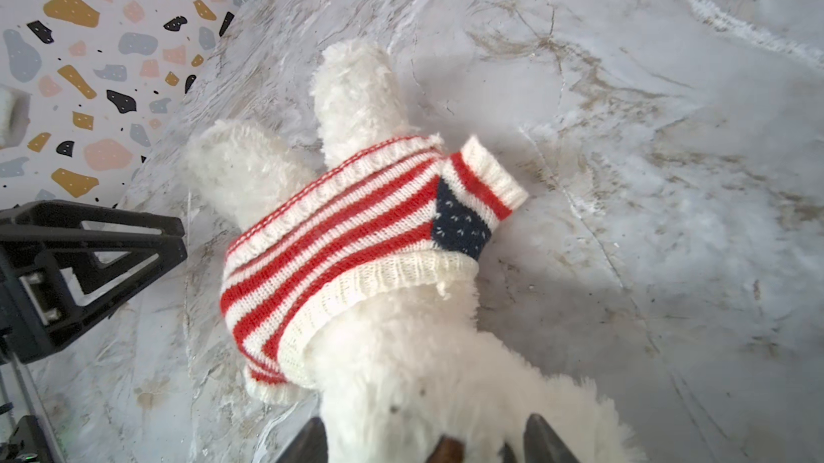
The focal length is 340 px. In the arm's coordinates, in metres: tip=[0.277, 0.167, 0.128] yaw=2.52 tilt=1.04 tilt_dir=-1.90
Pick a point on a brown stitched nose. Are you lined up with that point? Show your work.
Brown stitched nose: pixel (443, 462)
Going straight down, the gripper lands at: (445, 435)
Error right in the image ~ -0.002 m
Error up in the image ~ -0.006 m
Image right, in the arm's axes = (cos(yaw), sin(yaw)) = (cos(2.52), sin(2.52)) = (-0.813, 0.582)
Image up, in the arm's axes = (-sin(yaw), cos(yaw)) = (-0.582, -0.813)
Move = error right * image right + error up * image up = -0.002 * (-0.813, 0.582) + (-0.006) * (-0.582, -0.813) = (0.005, 0.004) m
New position = tip + move = (0.277, 0.167) + (0.005, 0.004) = (0.282, 0.171) m
Distance to move = sqrt(0.005**2 + 0.004**2) = 0.006 m
Lined up (within 0.02 m)? 0.006 < 0.02, so yes
